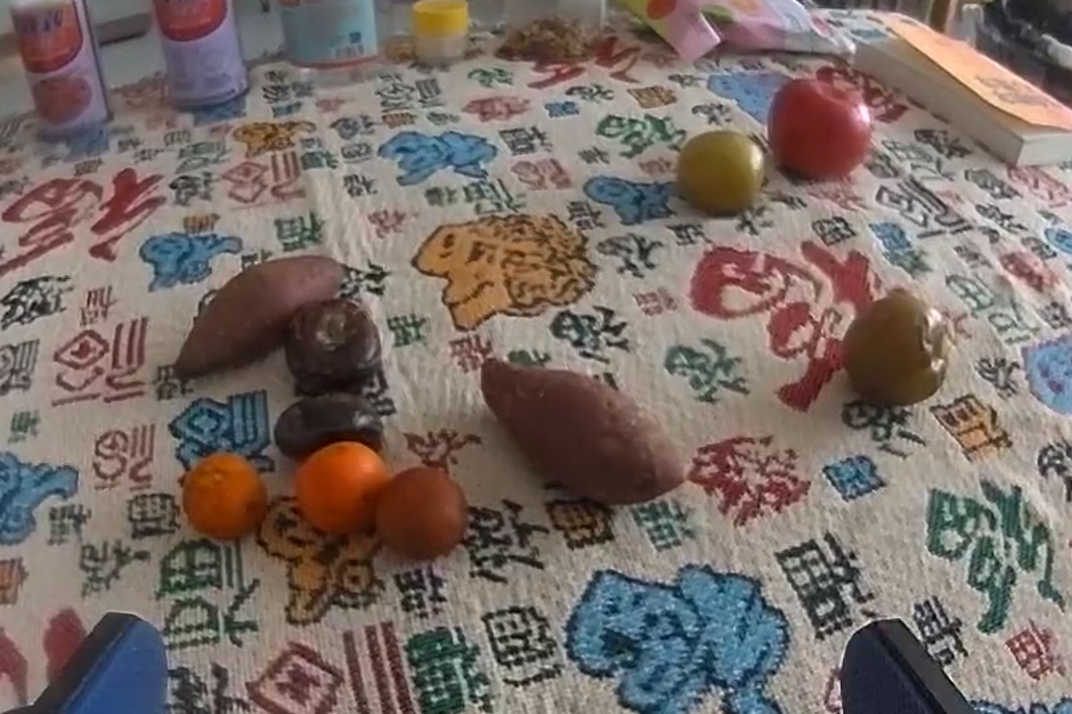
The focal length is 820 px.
Compared with the brownish round fruit near (423,508), does the red apple need the focus ring turned more toward infinity?
Answer: Yes
A cursor meant for the brownish round fruit near (423,508) was placed on the red apple by mistake. Which direction, as seen in this photo, corrects it: right or left?
Answer: Left
Would the red apple overhang the gripper less than the brownish round fruit near (423,508) does?
Answer: No
After a horizontal flip of the picture, would the red apple sit further to the left or right than the brownish round fruit near (423,508)?
Answer: Left
Would a computed width ratio of the red apple over the brownish round fruit near (423,508) below one be a mistake?
Answer: Yes
If a grayscale depth render shows close things white and distant things black, which would be whiter, the red apple or the brownish round fruit near (423,508)?
Answer: The brownish round fruit
